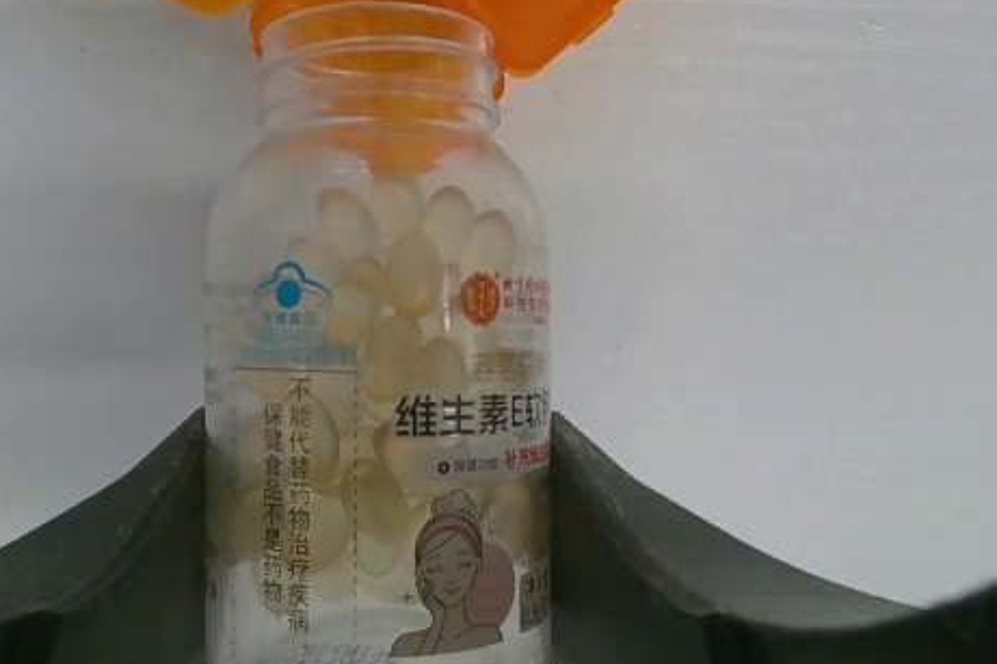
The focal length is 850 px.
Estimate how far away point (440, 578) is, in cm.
10.6
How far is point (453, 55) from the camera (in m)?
0.116
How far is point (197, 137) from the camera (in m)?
0.177
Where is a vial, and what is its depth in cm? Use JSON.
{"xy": [379, 273], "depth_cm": 10.6}
